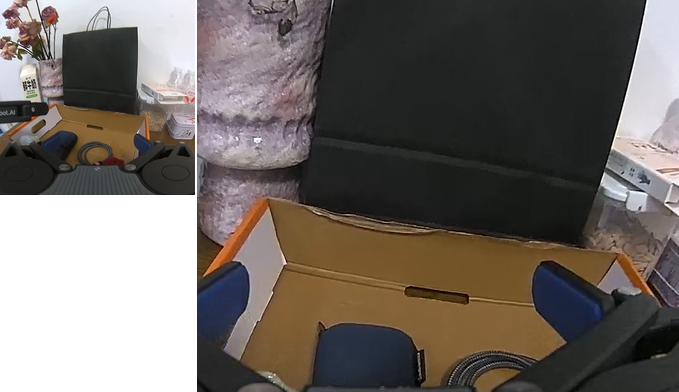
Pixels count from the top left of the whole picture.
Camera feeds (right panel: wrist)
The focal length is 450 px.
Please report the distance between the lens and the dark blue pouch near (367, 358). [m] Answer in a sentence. Along the camera's viewing axis, the dark blue pouch near (367, 358) is 0.281 metres out.
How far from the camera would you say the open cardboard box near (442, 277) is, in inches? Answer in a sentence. The open cardboard box near (442, 277) lies at roughly 15.6 inches from the camera.
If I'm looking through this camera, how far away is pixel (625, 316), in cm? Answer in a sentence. Pixel (625, 316) is at a depth of 8.9 centimetres.
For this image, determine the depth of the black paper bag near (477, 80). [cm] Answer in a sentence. The estimated depth of the black paper bag near (477, 80) from the camera is 34.6 centimetres.
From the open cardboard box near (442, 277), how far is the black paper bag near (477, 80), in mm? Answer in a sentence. The distance of the open cardboard box near (442, 277) from the black paper bag near (477, 80) is about 175 millimetres.
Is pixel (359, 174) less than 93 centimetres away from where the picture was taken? yep
